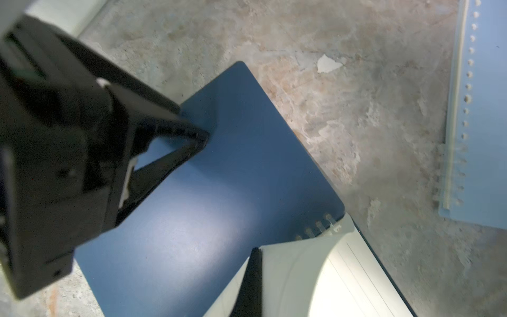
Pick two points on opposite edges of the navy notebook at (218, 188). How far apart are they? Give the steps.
Actual span ≈ 21.1 cm
Opposite edges: (88, 281), (294, 135)
Span in the image = √((294 - 88)² + (281 - 135)²) = 252 px
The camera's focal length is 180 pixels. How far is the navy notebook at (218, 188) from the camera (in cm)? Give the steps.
Depth = focal length · actual span / span in the image = 180 · 21.1 / 252 = 15.1 cm
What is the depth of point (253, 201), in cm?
15.1
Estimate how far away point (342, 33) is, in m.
0.16
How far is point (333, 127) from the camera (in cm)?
15.3
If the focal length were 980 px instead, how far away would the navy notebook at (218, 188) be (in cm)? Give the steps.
Depth = focal length · actual span / span in the image = 980 · 21.1 / 252 = 82.1 cm
